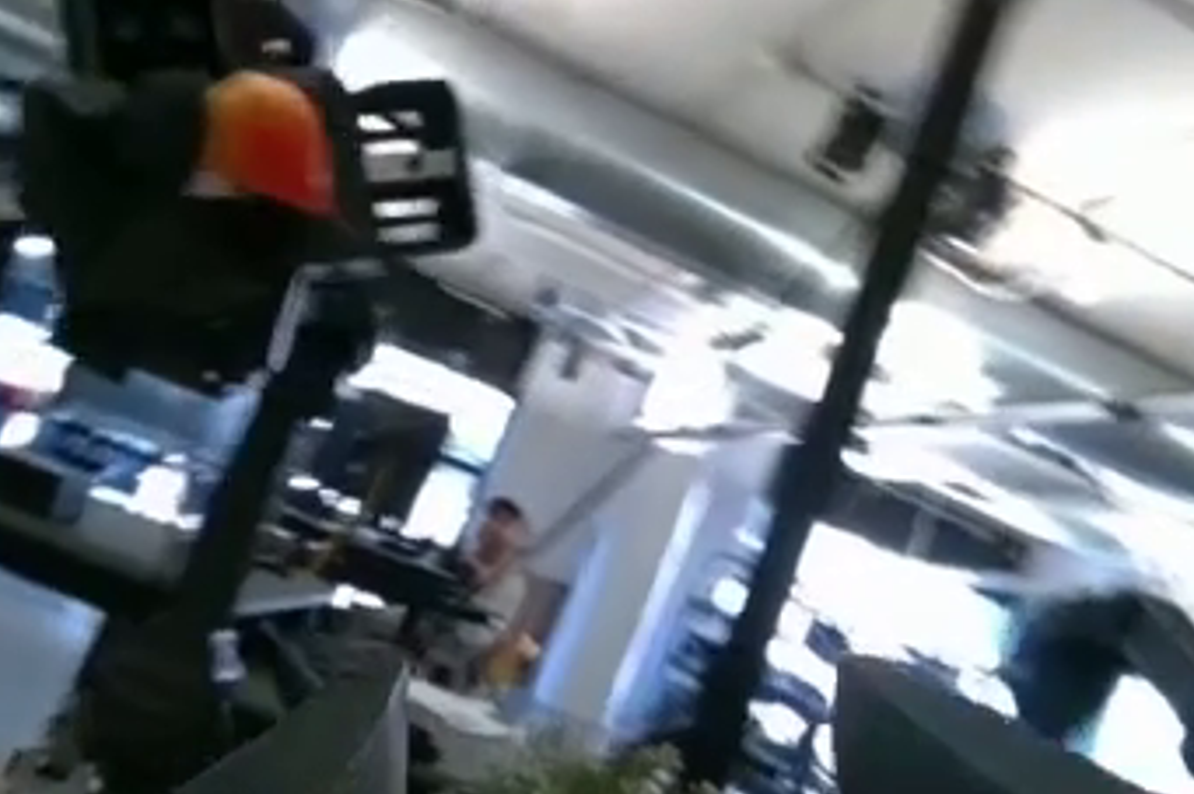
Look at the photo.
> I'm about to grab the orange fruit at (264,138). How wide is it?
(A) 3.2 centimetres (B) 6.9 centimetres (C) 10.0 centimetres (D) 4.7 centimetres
(A) 3.2 centimetres
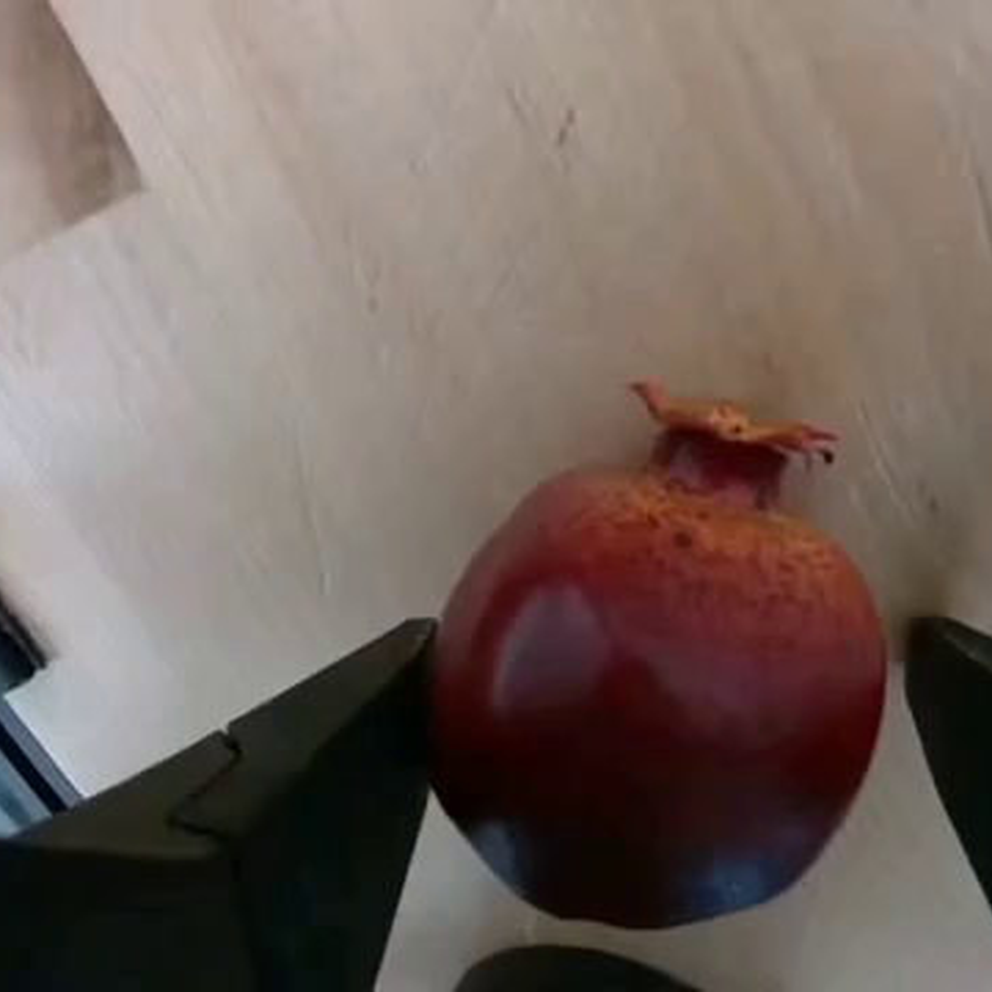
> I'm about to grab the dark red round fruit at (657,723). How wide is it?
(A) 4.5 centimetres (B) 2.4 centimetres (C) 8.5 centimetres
(A) 4.5 centimetres
